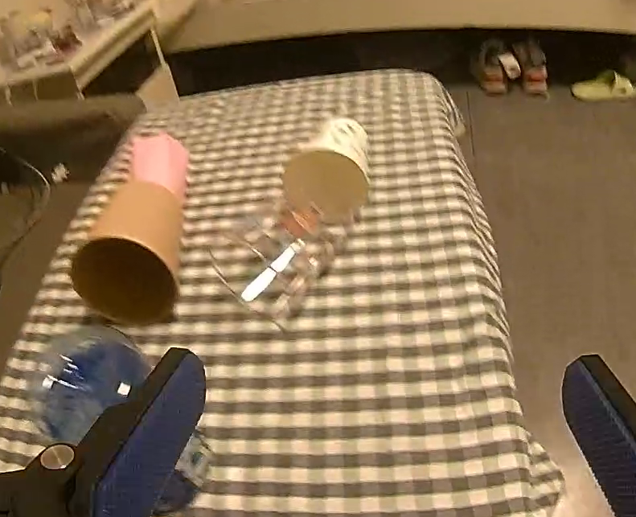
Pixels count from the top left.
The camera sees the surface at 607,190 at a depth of 108.8 cm.
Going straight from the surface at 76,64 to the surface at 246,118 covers 75.6 cm.
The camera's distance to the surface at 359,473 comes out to 27.0 cm.
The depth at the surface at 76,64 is 104.2 cm.
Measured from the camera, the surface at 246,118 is 57.0 cm away.
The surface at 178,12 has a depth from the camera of 139.9 cm.
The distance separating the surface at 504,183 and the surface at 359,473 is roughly 105.0 cm.
